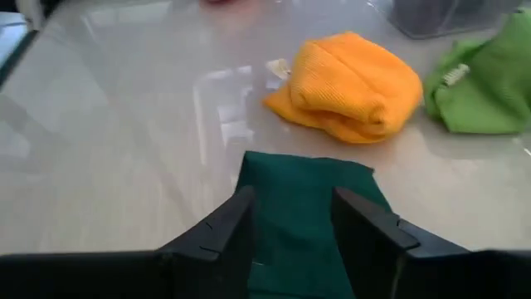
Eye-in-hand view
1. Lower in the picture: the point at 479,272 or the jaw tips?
The point at 479,272
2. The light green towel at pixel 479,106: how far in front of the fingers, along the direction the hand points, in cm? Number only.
13.6
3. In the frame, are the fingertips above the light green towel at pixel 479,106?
No
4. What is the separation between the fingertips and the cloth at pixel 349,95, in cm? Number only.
13.6
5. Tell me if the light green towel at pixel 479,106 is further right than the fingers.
Yes
